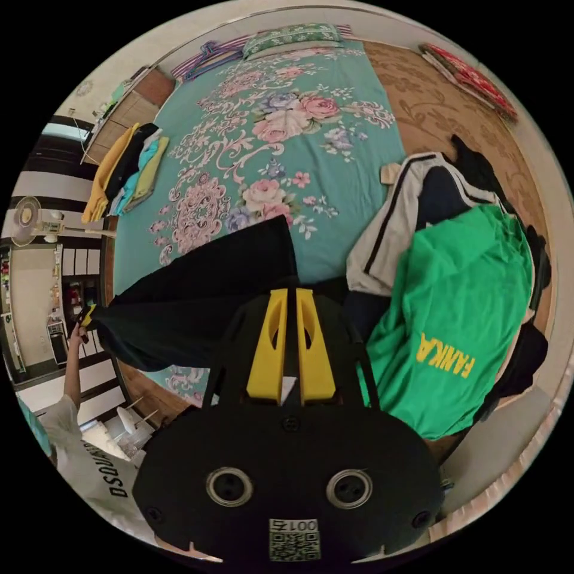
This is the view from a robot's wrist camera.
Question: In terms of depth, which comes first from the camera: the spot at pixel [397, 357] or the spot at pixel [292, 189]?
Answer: The spot at pixel [397, 357] is closer to the camera.

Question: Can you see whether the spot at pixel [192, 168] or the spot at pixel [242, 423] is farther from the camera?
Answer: The farther one is the spot at pixel [192, 168].

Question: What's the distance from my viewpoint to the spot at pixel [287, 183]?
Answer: Depth: 33.4 cm.

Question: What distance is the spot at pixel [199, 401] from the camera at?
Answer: I'd estimate 44.0 cm.

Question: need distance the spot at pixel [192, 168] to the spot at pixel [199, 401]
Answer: Close to 75.7 cm.

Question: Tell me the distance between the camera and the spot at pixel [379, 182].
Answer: Its depth is about 28.5 cm.

